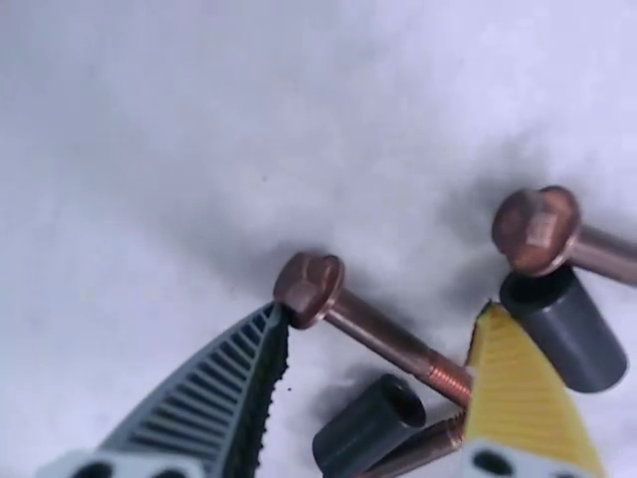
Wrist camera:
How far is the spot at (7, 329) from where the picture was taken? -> Depth: 142 millimeters.
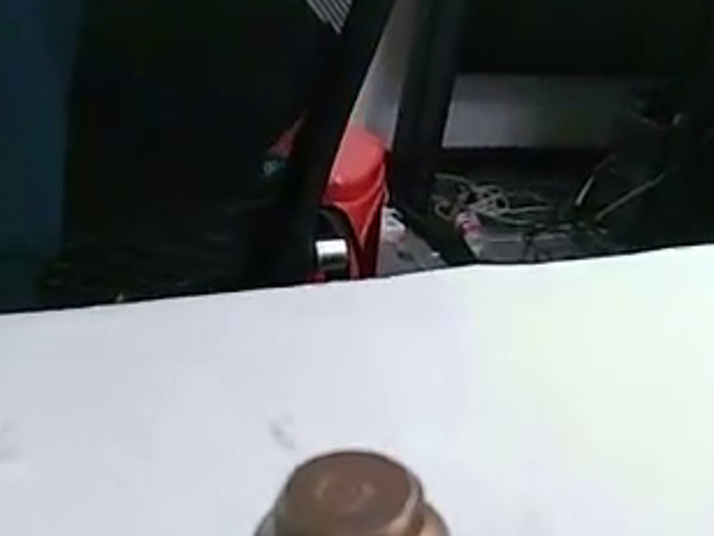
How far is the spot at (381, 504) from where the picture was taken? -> Depth: 111 millimeters.
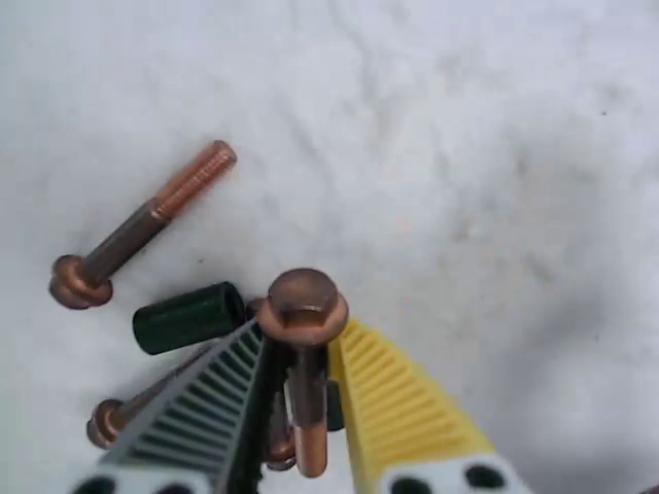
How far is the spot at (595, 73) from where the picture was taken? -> Depth: 129 millimeters.
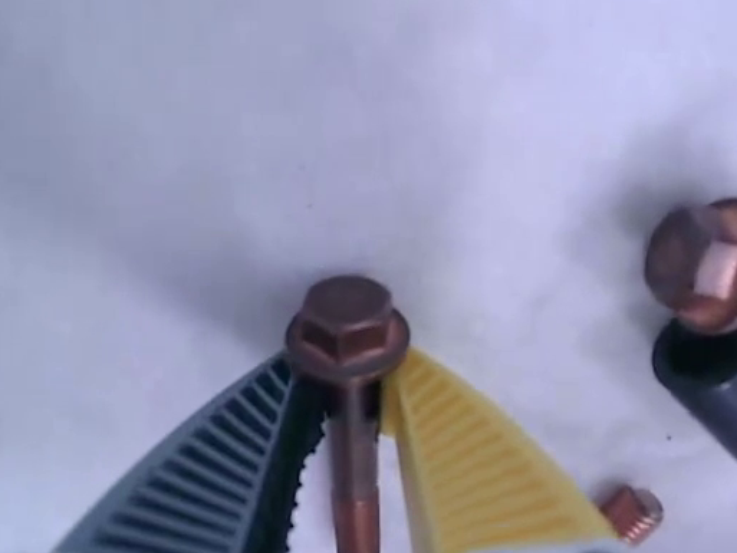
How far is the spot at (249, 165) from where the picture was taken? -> Depth: 103 millimeters.
